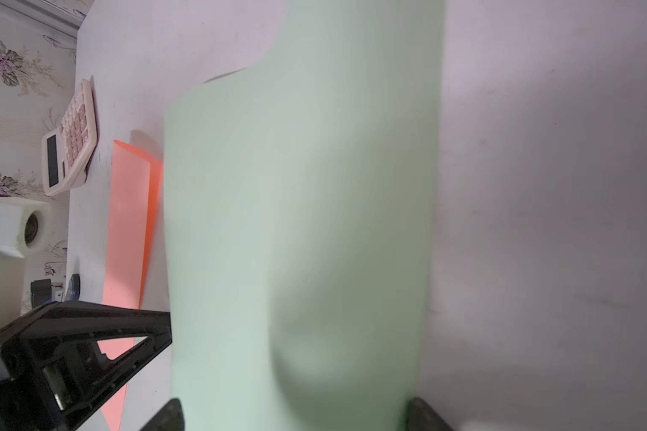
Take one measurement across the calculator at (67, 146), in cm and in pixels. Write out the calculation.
Physical size ≈ 18.5 cm
Edges: (52, 195), (88, 80)
Size in pixels = √((88 - 52)² + (195 - 80)²) = 121 px
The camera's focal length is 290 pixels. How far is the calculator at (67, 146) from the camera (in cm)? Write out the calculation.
Distance from the camera = focal length × physical size / size in pixels = 290 × 18.5 / 121 = 44.3 cm
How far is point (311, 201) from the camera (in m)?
0.107
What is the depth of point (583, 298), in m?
0.068
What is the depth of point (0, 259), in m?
0.158
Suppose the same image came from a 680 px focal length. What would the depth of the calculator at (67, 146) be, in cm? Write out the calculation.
Distance from the camera = focal length × physical size / size in pixels = 680 × 18.5 / 121 = 104.0 cm
